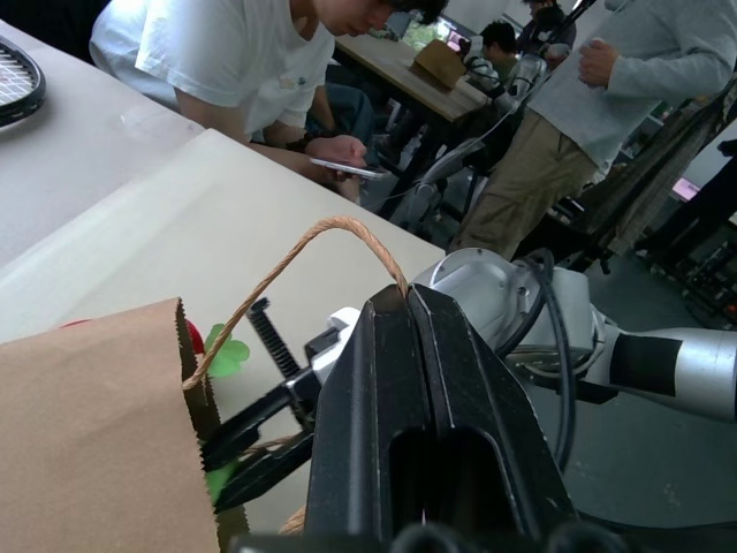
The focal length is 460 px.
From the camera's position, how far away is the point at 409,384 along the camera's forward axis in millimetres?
65

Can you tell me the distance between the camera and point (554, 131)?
4.261ft

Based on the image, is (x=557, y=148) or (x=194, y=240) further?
(x=557, y=148)

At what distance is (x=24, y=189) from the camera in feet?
1.279

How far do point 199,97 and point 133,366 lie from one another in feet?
2.182

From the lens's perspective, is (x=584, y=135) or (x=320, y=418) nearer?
(x=320, y=418)

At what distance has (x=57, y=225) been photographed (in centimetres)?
37.9

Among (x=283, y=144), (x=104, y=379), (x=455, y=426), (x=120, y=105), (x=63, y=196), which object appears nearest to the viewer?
(x=455, y=426)

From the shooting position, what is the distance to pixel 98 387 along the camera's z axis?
15.6 centimetres

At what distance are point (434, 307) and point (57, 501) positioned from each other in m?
0.124

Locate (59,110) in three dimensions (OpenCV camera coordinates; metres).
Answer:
(-0.345, -0.188, 0.496)

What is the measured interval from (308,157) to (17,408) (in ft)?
2.522

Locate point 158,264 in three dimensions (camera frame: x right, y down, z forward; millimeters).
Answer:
(-187, -13, 400)

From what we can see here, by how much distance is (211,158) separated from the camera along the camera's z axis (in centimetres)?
57.5

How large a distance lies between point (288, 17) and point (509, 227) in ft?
3.086

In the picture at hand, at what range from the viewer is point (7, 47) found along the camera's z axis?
50.7 cm

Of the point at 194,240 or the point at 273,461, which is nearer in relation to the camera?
the point at 273,461

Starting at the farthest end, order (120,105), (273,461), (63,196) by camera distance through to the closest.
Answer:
(120,105)
(63,196)
(273,461)

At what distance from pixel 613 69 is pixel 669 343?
38.69 inches

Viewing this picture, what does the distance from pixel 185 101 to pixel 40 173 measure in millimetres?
364

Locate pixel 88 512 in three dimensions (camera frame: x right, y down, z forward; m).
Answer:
(-0.080, 0.066, 0.126)

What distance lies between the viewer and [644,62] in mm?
1048

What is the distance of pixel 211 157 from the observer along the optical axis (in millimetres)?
578
